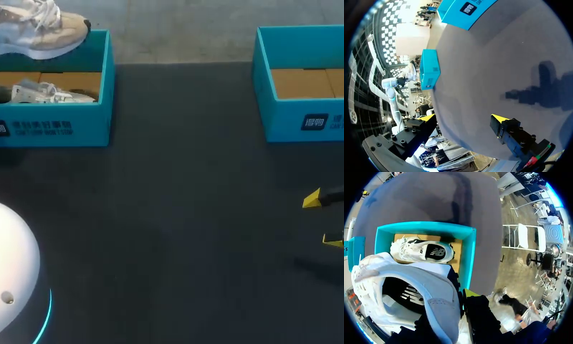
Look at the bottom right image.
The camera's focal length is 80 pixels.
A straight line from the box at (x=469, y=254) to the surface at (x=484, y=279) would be 9.0 inches long.
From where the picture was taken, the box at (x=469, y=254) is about 9.3 inches away.
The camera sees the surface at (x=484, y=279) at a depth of 15.5 inches.
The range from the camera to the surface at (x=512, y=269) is 54.8 inches.
